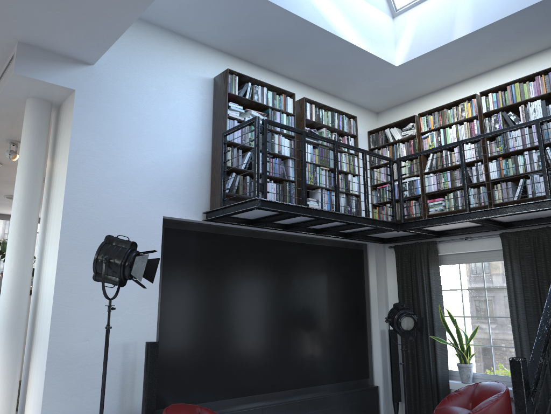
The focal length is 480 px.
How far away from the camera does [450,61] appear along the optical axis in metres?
6.03

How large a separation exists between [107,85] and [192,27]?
1.20 meters

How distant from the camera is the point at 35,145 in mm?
4590

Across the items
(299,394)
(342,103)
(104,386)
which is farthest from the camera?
(342,103)

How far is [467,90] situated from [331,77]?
1869mm

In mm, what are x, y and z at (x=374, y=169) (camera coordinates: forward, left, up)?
(7197, -1490, 276)

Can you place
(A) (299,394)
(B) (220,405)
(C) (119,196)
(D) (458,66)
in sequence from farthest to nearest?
(D) (458,66) → (A) (299,394) → (B) (220,405) → (C) (119,196)

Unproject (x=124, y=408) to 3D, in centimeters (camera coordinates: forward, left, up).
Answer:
(426, 135, -197)

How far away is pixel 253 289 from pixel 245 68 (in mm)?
2714

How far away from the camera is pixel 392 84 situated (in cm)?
665

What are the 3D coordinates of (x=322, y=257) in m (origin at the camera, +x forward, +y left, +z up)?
(6.40, -0.63, -0.94)

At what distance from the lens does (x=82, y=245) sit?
4.30 meters

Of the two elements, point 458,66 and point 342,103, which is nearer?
point 458,66

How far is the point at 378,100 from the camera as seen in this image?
717 cm

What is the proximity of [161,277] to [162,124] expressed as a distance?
5.26ft

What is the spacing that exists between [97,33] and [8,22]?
71cm

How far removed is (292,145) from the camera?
5895 millimetres

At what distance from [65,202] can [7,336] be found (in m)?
1.25

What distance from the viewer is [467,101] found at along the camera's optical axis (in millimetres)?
6171

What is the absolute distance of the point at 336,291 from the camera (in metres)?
6.45

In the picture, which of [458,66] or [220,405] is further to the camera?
[458,66]

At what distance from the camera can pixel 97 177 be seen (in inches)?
177

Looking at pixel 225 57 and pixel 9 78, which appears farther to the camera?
pixel 225 57
